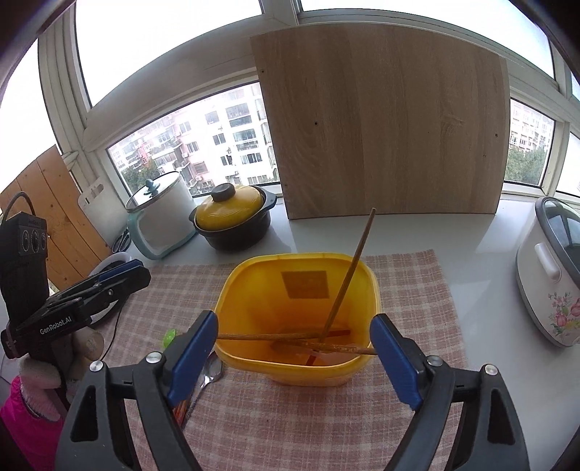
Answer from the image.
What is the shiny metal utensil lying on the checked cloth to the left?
It looks like a spoon.

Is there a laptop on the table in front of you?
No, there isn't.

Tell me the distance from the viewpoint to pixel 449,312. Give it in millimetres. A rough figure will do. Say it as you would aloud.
two hundred seventy millimetres

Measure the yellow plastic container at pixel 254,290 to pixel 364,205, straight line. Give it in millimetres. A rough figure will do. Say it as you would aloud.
three hundred twenty-five millimetres

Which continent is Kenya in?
Africa

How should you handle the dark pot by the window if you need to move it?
Hold both side handles and keep it level.

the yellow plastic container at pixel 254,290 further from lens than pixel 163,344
no

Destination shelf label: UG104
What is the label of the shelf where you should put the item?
UG104

